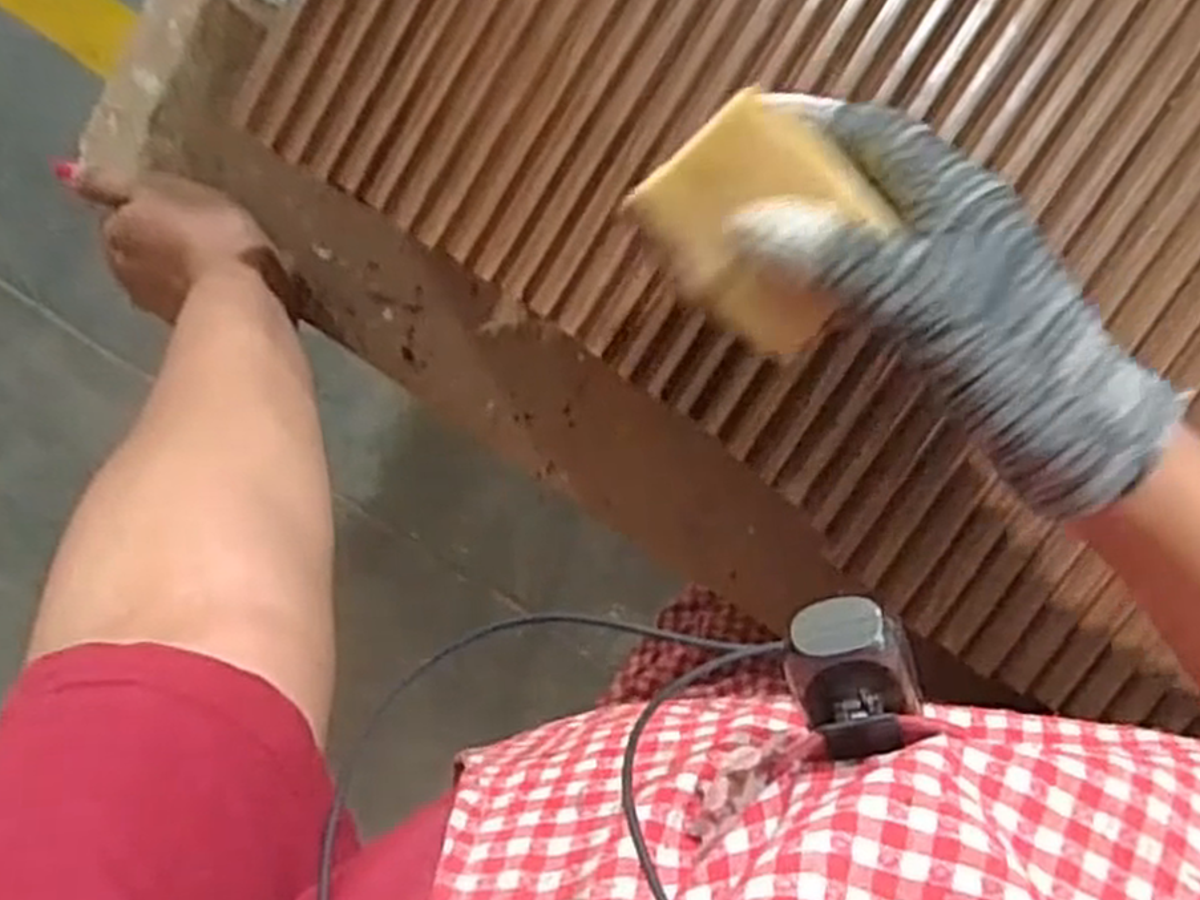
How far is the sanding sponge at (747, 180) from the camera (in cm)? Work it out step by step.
Endpoints: (654, 169), (818, 343)
Actual size ≈ 7.1 cm
Size in the image = √((818 - 654)² + (343 - 169)²) = 239 px
Focal length ≈ 1040 px
Distance from the camera = focal length × actual size / size in the image = 1040 × 7.1 / 239 = 30.9 cm
